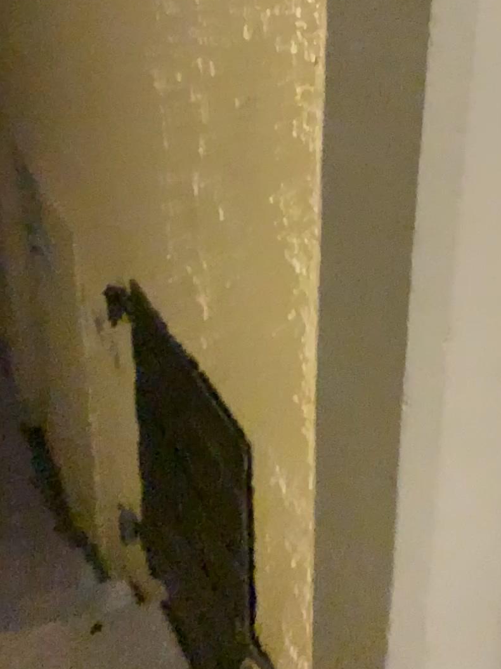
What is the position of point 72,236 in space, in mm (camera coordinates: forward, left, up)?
(2702, 475, 263)

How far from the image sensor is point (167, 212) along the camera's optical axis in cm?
164

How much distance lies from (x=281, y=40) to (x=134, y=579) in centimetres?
174

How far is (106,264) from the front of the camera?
88.6 inches

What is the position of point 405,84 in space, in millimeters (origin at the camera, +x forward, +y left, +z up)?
(850, -131, 211)

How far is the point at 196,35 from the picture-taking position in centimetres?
133

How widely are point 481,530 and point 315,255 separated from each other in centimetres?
33

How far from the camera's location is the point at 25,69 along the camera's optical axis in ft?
9.20

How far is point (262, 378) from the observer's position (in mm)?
1306

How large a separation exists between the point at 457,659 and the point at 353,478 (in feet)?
0.75

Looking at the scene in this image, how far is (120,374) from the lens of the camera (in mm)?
2218

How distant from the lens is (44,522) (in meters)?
3.65

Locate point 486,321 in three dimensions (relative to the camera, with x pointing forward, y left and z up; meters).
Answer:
(0.90, -0.21, 0.01)

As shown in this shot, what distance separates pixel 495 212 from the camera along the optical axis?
0.86 meters

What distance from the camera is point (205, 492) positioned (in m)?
1.70

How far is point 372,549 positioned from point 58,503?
2.97 meters
